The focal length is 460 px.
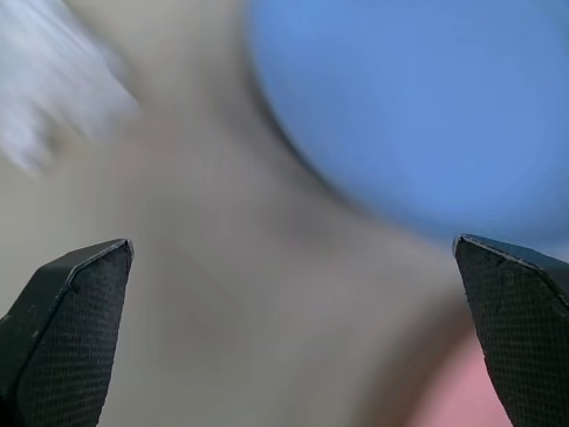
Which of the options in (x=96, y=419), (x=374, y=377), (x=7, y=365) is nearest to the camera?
(x=7, y=365)

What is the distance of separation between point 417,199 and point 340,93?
0.181ft

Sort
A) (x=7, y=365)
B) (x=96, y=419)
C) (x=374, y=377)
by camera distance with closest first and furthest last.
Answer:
(x=7, y=365) < (x=96, y=419) < (x=374, y=377)

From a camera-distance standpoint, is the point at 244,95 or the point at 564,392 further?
the point at 244,95

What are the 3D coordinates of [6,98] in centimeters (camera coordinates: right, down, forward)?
(-10.2, -4.2, 16.0)

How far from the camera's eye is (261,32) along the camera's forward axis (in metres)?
0.192

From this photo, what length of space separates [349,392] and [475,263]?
0.289 feet

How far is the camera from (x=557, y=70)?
0.809 ft

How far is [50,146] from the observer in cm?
15.9

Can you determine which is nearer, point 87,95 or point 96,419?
point 96,419

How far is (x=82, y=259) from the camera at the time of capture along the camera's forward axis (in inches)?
3.04

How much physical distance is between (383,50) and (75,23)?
13.5 centimetres

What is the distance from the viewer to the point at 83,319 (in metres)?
0.072

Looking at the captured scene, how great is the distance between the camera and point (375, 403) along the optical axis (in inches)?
6.46

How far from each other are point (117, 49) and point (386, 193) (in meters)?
0.121

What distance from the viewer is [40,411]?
0.059 meters

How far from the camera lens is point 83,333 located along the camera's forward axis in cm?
7.2

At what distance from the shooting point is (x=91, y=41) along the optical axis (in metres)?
0.178

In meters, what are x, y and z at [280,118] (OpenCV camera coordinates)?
(-0.002, -0.036, 0.175)

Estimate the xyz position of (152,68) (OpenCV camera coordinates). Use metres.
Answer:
(-0.053, -0.059, 0.183)

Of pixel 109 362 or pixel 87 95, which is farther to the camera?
pixel 87 95

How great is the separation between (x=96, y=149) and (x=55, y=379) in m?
0.118

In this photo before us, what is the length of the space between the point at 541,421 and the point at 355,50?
0.173 meters
